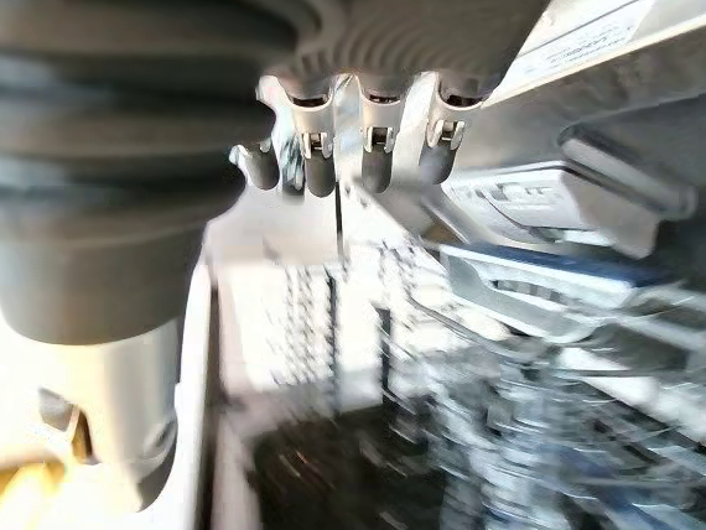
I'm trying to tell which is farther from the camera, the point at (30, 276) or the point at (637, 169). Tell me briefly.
The point at (637, 169) lies farther out.
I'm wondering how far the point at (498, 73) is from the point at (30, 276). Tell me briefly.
About 9.6 cm.
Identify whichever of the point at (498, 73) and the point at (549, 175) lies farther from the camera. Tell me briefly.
The point at (549, 175) sits farther back.
